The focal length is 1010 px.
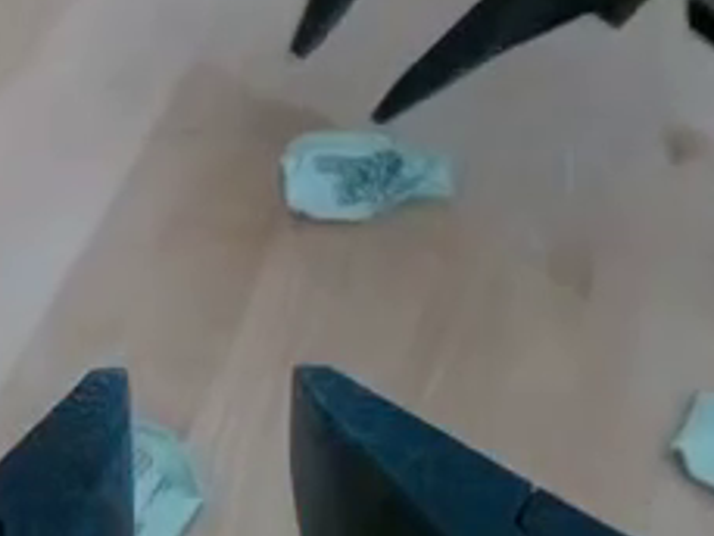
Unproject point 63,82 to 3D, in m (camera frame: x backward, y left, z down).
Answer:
(-0.295, 0.088, -0.056)

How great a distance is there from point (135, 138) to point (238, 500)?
0.11 meters

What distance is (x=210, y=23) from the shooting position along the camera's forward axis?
0.33 metres

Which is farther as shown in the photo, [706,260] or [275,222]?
[706,260]

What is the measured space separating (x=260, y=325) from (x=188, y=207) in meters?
0.04

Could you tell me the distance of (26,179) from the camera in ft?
0.89

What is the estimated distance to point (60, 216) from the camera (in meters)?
0.27

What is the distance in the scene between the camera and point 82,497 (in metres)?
0.07

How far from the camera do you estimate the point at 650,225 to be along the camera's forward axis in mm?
351

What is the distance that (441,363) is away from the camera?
28.9 cm

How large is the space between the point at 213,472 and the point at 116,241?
0.226 feet

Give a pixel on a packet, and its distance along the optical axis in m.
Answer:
(163, 500), 0.233 m

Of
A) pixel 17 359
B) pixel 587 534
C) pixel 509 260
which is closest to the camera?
pixel 587 534

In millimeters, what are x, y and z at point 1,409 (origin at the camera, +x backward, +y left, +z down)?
(-231, 84, 34)

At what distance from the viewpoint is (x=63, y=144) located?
282mm

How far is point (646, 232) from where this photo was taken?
1.143ft

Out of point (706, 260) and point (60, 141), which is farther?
point (706, 260)

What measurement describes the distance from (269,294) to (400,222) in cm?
5.3
